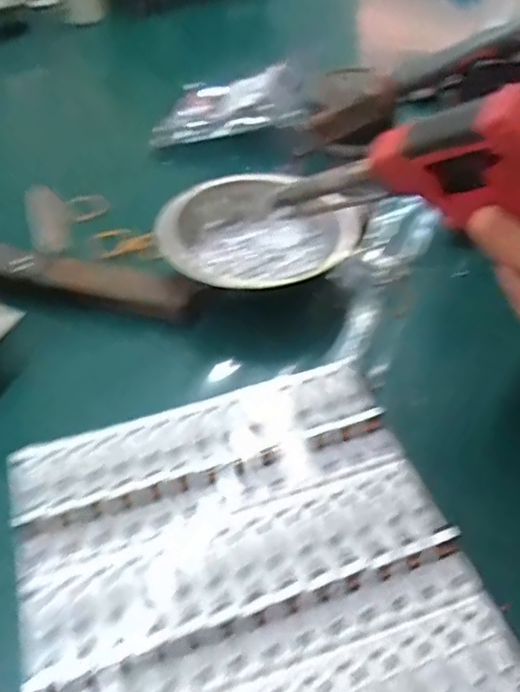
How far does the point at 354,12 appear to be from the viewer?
1178mm

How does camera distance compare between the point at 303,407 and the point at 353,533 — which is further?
the point at 303,407

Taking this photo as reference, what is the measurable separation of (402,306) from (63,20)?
0.732 meters

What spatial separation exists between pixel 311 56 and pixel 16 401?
1.101m

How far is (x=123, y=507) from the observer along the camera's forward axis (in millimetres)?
305

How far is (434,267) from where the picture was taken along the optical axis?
1.394ft

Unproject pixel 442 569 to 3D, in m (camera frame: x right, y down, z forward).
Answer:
(0.084, 0.102, 0.276)

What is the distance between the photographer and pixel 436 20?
3.547 feet

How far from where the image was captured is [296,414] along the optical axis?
1.127ft

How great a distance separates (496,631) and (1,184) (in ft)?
3.187

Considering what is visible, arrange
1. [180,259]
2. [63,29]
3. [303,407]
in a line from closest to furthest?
1. [303,407]
2. [180,259]
3. [63,29]

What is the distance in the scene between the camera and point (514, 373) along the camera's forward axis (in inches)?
13.45

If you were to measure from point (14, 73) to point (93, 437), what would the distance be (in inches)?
30.00

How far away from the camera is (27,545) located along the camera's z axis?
0.291 metres

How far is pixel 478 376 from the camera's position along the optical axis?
34.3 centimetres

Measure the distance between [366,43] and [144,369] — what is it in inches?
41.42

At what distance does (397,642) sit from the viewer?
0.258 metres

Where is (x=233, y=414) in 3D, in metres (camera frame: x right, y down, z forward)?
(-0.015, 0.039, 0.345)

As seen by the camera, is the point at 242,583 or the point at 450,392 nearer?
the point at 242,583

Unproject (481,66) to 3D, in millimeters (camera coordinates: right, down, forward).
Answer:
(144, -182, 398)

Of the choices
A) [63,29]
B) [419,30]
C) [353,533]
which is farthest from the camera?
[419,30]

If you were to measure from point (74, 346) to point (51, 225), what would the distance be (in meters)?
0.128
